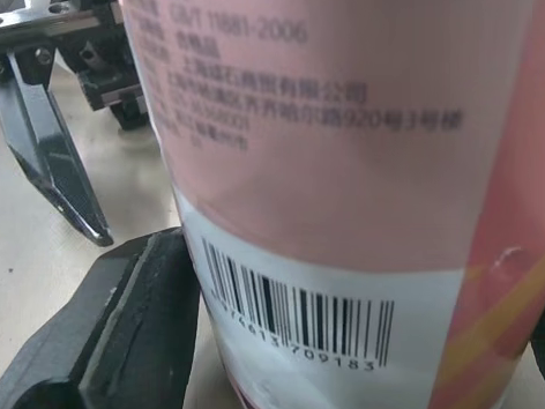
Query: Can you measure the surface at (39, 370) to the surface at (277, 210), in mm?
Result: approximately 35 millimeters
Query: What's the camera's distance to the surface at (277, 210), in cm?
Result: approximately 5.1 centimeters
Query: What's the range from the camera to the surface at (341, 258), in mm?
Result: approximately 52 millimeters
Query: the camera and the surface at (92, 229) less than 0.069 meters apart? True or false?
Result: false
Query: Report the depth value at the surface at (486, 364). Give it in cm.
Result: approximately 6.2 centimeters
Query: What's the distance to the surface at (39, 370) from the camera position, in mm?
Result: approximately 57 millimeters
